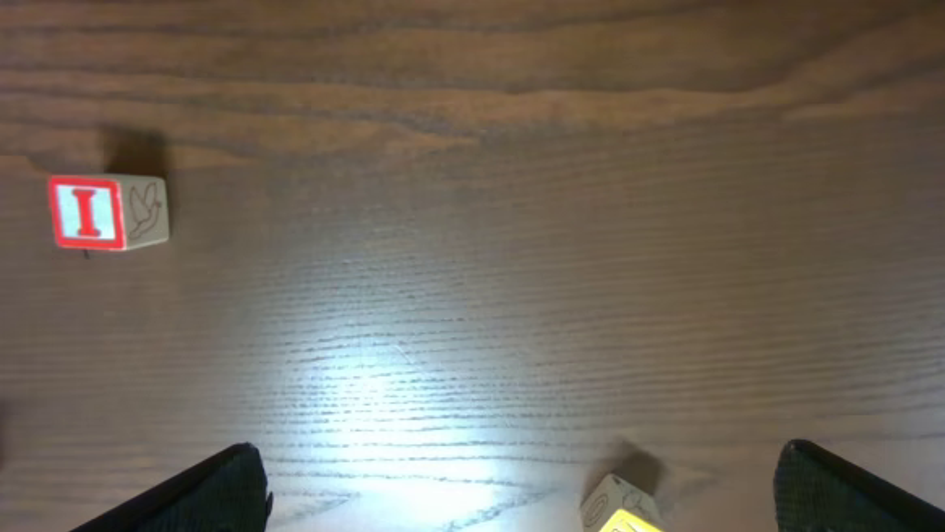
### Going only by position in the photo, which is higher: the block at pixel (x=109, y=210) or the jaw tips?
the block at pixel (x=109, y=210)

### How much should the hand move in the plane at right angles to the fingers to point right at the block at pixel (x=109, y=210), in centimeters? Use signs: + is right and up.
[-16.9, 1.1]

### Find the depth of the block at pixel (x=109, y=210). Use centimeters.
21.7

